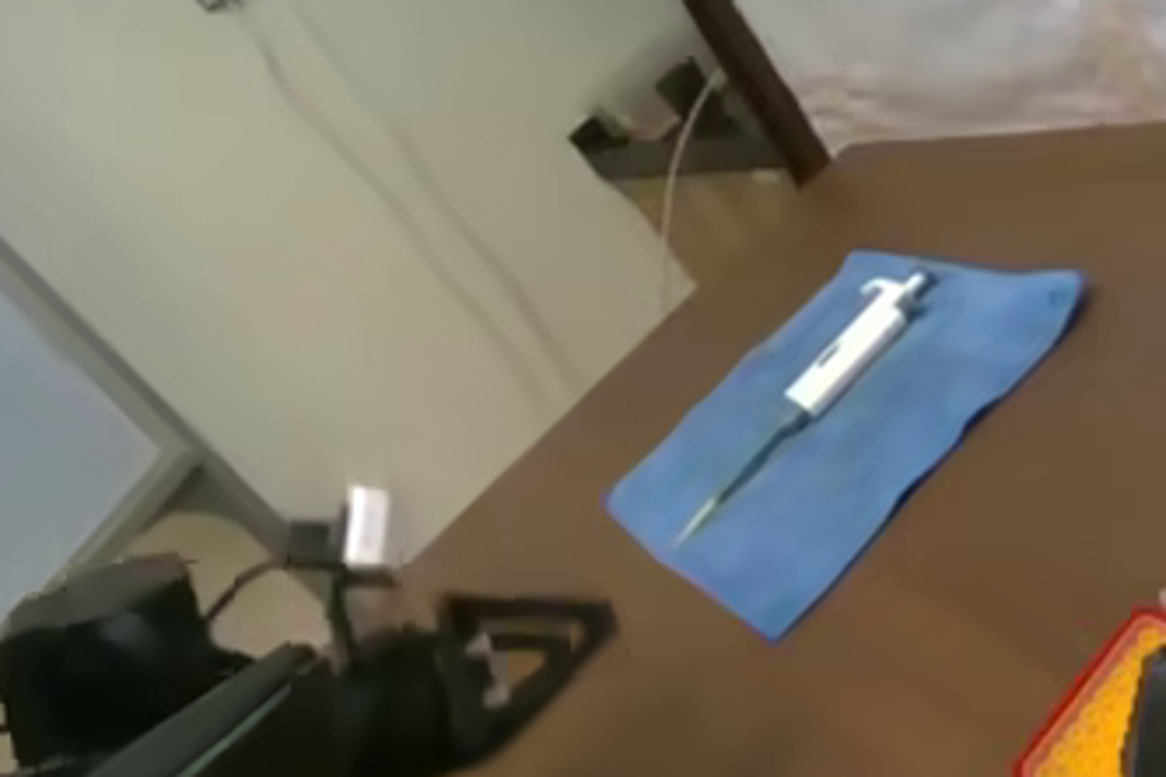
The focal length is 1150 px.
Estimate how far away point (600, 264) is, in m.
2.09
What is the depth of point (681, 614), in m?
0.74
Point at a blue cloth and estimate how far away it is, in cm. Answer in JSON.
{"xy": [765, 558], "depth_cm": 72.2}
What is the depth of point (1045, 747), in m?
0.41
